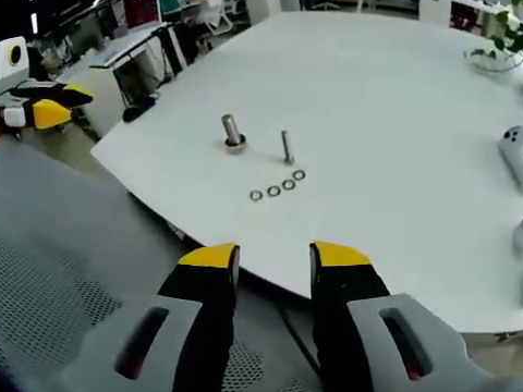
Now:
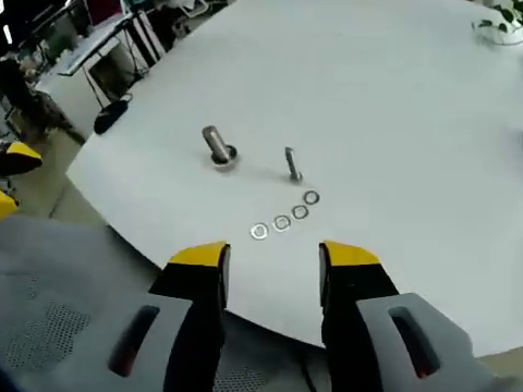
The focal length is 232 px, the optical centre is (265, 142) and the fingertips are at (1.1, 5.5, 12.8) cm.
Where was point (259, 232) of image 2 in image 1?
[255, 197]
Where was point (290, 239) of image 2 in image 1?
[280, 204]
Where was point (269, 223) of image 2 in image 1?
[264, 191]
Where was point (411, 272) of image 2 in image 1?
[386, 252]
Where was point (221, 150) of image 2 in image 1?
[234, 135]
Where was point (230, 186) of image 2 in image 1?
[237, 166]
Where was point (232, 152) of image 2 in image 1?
[242, 140]
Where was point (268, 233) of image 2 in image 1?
[262, 198]
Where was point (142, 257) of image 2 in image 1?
[158, 218]
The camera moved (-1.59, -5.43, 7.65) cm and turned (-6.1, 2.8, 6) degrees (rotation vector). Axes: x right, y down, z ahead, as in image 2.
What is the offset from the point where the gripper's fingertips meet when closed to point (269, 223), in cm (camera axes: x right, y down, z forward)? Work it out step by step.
Same point in image 1: (264, 191)
Lens distortion: small
With the camera's turn undone = (264, 191) rotated by (6.1, -2.8, -6) degrees = (257, 166)
Shift in y = 166 − 223 = -57 px
Pixels from centre = 166 − 142 = 24 px
Depth = (focal length × move down − pixels from centre × move ahead) ÷ shift = (232 × (-5.43) − 24 × 7.65) ÷ (-57) = (-1259.76 − 183.6) ÷ (-57) = -1443.36 ÷ (-57) = 25.3 cm
Right of the camera ≈ 0.5 cm
Down from the camera ≈ 9.3 cm
Offset = (right, down, depth) − fingertips = (0.5, 9.3, 25.3) − (1.1, 5.5, 12.8) = (-0.6, 3.8, 12.5) cm
Would the fingertips close on that exact spot? no
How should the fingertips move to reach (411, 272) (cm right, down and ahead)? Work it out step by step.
Same point in image 1: (386, 252)
Lens distortion: too large to triangulate
Depth ≈ 17.0 cm
Right of the camera ≈ 14.6 cm
Down from the camera ≈ 13.1 cm
Offset = (right, down, depth) − fingertips = (14.6, 13.1, 17.0) − (1.1, 5.5, 12.8) = (13.5, 7.6, 4.2) cm
Would the fingertips close on that exact spot? no
